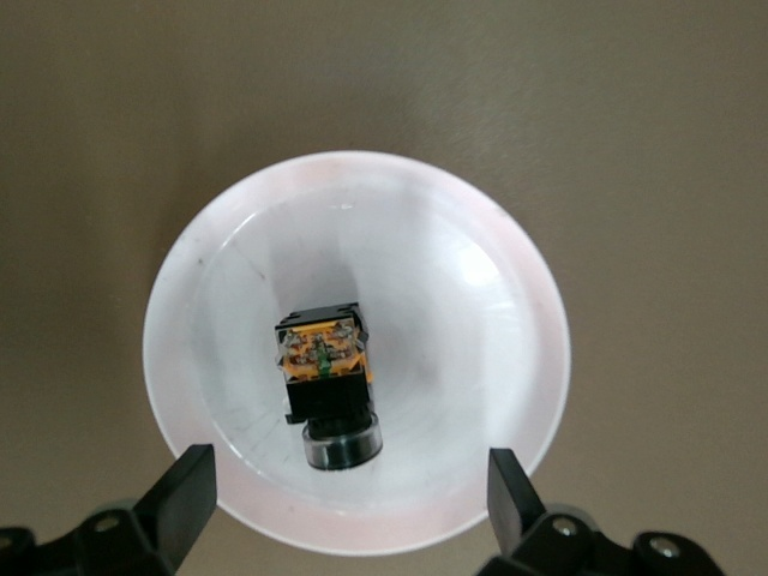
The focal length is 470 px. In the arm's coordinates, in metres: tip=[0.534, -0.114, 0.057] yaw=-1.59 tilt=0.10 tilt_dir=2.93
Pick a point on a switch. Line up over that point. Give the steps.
Switch: at (325, 373)
Going straight down, the gripper lands at: (362, 414)
Offset right in the picture ≈ -0.015 m
Offset up in the picture ≈ 0.018 m
Picture right, in the arm's axes = (cos(yaw), sin(yaw)) = (cos(-1.59), sin(-1.59)) = (-0.019, -1.000)
Picture up, in the arm's axes = (-sin(yaw), cos(yaw)) = (1.000, -0.019)
Move = offset right × picture right + offset up × picture up = -0.015 × (-0.019, -1.000) + 0.018 × (1.000, -0.019) = (0.018, 0.015) m
New position = tip + move = (0.534, -0.114) + (0.018, 0.015) = (0.552, -0.099) m
Length of the move = √(0.018² + 0.015²) = 0.023 m
Lined up to begin with (within 0.02 m)? 0.023 ≥ 0.02, so no
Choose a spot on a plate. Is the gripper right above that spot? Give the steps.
Plate: at (480, 300)
Going straight down, the gripper lands at: (362, 414)
Offset right in the picture ≈ 0.052 m
Offset up in the picture ≈ 0.044 m
Picture right, in the arm's axes = (cos(yaw), sin(yaw)) = (cos(-1.59), sin(-1.59)) = (-0.019, -1.000)
Picture up, in the arm's axes = (-sin(yaw), cos(yaw)) = (1.000, -0.019)
Move = offset right × picture right + offset up × picture up = 0.052 × (-0.019, -1.000) + 0.044 × (1.000, -0.019) = (0.043, -0.053) m
New position = tip + move = (0.534, -0.114) + (0.043, -0.053) = (0.577, -0.167) m
Length of the move = √(0.043² + (-0.053)²) = 0.068 m
Lined up (within 0.02 m)? 0.068 ≥ 0.02, so no
